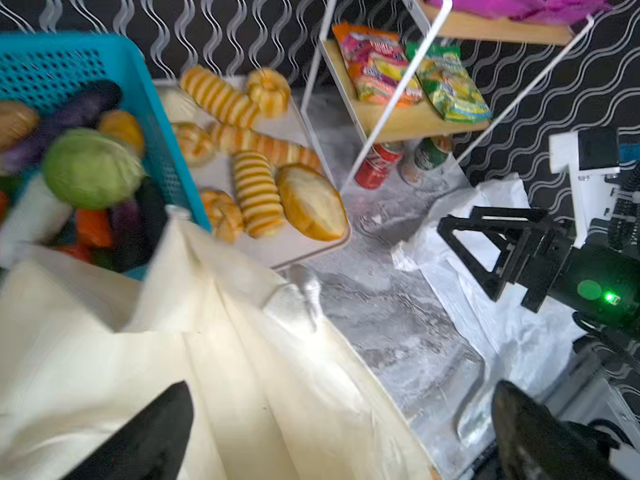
sensor-to-surface at (30, 43) distance - 42.8cm
lens-to-surface at (402, 239) distance - 60.6cm
camera-to-surface at (481, 306) distance - 59.5cm
